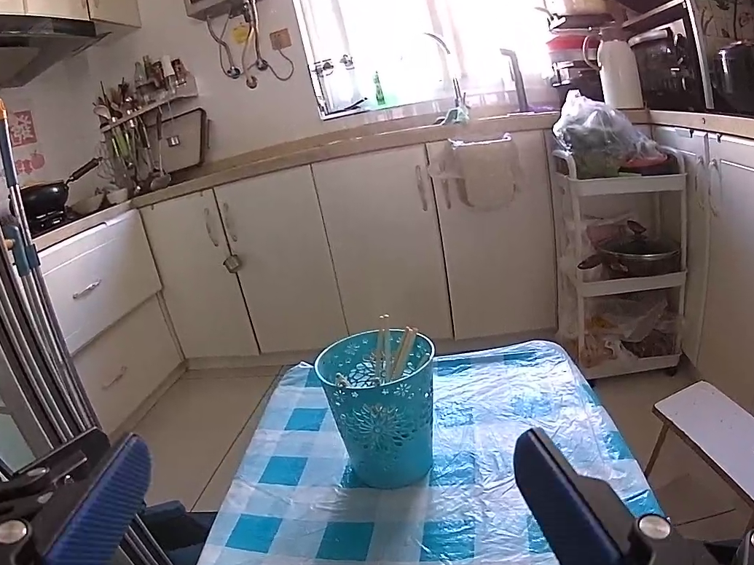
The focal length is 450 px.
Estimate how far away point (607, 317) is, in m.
1.132
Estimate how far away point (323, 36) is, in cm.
169.9
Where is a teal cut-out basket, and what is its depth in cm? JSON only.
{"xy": [383, 423], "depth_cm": 45.4}
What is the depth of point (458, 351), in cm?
152.0
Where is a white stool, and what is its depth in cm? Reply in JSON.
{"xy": [695, 410], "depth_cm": 62.7}
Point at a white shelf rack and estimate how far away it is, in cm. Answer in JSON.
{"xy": [573, 193], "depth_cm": 99.0}
